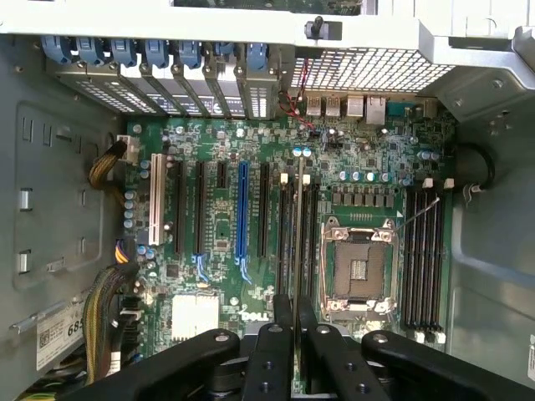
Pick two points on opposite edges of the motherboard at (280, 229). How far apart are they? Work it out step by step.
Real span ~ 32.0 cm
Opposite edges: (124, 233), (449, 225)
Apparent span = sqrt((449 - 124)**2 + (233 - 225)**2) = 325 px
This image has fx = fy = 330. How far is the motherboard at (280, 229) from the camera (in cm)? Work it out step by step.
Depth = focal length * real span / apparent span = 330 * 32.0 / 325 = 32.5 cm
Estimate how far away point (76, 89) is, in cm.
23.9
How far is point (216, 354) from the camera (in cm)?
9.2
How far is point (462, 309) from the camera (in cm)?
30.4
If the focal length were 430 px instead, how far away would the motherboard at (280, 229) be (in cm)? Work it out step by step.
Depth = focal length * real span / apparent span = 430 * 32.0 / 325 = 42.3 cm
